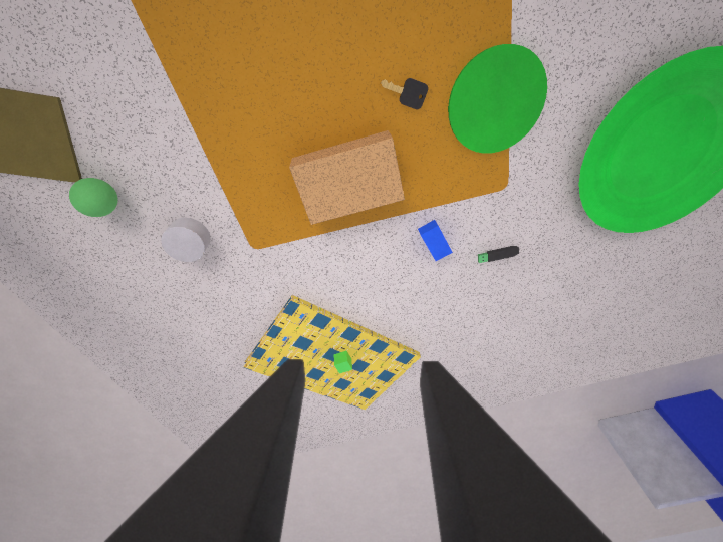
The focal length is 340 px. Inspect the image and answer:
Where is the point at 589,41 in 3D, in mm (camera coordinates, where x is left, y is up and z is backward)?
(-217, 218, -326)

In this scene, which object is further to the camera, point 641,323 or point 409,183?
point 641,323

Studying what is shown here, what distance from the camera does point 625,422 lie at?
1949mm

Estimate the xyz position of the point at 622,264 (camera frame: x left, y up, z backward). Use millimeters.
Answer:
(-366, 9, -481)

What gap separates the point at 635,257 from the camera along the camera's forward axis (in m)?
0.476

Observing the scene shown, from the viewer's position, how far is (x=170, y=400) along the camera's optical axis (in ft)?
1.879

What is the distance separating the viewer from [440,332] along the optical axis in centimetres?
53.0

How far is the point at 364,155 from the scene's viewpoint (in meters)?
0.336

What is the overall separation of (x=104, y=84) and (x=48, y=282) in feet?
0.876

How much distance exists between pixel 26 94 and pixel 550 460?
2836 millimetres

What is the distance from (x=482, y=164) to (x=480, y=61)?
10.1 cm

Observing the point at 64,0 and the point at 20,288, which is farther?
the point at 20,288

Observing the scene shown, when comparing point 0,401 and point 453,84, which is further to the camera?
point 0,401

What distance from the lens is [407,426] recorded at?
26.30 inches

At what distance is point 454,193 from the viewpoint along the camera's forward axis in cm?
40.2

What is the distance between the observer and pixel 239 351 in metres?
0.521

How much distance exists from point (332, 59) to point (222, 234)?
226mm
